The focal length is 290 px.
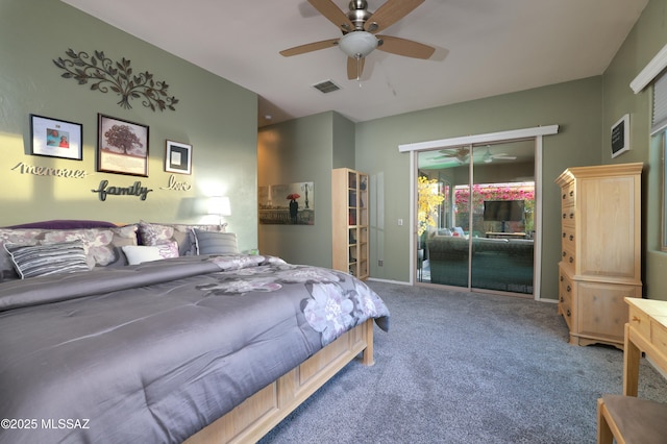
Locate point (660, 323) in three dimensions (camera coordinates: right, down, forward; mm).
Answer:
(1238, 385, 1094)

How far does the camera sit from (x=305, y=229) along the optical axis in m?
4.99

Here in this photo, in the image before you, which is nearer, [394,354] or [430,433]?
[430,433]

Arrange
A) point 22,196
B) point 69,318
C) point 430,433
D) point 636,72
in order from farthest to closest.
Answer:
1. point 636,72
2. point 22,196
3. point 430,433
4. point 69,318

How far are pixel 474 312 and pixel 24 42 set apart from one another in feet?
15.5

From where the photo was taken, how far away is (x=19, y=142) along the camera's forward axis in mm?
2131

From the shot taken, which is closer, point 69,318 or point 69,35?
point 69,318

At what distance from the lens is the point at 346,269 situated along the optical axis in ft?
14.9

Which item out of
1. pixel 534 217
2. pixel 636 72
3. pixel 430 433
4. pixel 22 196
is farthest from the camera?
pixel 534 217

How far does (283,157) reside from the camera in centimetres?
516

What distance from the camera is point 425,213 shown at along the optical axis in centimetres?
466

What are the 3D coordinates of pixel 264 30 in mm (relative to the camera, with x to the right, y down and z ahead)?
(-641, -1769, 2670)

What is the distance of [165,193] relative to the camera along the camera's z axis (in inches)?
118

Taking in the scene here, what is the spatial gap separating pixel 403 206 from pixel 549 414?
3.40m

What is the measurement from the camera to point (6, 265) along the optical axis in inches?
67.5

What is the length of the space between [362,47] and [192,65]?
2.06 meters

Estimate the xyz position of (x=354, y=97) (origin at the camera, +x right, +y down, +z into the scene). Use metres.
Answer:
(0.31, -1.78, 4.12)

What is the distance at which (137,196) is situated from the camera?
279 centimetres

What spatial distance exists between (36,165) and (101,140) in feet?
1.62

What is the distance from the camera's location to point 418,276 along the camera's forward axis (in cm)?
468

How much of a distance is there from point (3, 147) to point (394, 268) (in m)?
4.58

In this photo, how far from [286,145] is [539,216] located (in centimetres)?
401

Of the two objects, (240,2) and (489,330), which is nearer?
(240,2)
